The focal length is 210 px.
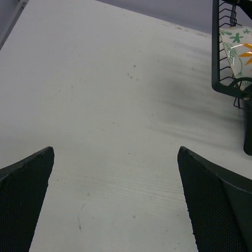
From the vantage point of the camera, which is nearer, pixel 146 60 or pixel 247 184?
pixel 247 184

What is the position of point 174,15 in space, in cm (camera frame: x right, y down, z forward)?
(14.1, -31.6, 58.6)

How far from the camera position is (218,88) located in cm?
32.4

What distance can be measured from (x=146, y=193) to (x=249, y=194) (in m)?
0.338

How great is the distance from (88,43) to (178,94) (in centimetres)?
25.4

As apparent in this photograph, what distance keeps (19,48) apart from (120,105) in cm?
26.9

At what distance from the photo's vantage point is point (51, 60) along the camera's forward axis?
46.7 centimetres

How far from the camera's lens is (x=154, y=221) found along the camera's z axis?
1.201 ft

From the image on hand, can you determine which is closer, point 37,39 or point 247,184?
point 247,184

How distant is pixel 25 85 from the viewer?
42.9 centimetres

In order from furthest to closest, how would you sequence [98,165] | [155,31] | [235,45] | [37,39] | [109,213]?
1. [155,31]
2. [37,39]
3. [98,165]
4. [109,213]
5. [235,45]

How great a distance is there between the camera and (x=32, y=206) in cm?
11.9

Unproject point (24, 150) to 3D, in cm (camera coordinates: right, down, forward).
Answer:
(-18.9, 4.5, 37.4)

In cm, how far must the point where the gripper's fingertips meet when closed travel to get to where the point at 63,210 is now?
25.0

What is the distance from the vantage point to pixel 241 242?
0.223 ft

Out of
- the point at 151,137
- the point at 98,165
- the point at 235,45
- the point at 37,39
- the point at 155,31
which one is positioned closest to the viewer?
the point at 235,45

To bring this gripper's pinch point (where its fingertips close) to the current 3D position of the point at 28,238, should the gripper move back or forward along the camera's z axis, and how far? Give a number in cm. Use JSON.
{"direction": "back", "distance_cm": 3.5}

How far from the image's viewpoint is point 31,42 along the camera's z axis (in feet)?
1.566

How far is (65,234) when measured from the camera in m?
0.331

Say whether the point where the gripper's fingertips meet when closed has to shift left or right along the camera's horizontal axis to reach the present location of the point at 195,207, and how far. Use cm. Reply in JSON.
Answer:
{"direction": "right", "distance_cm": 4.6}

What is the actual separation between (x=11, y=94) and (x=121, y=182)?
28.6 centimetres

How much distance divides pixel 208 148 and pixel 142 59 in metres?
0.267

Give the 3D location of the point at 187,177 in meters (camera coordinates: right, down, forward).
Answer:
(0.037, 0.031, 0.123)

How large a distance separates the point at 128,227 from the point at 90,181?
10.4 centimetres

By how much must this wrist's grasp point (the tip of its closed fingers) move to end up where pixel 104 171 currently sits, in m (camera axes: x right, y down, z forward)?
(-0.032, 0.061, 0.237)

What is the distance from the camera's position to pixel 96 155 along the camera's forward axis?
396 mm
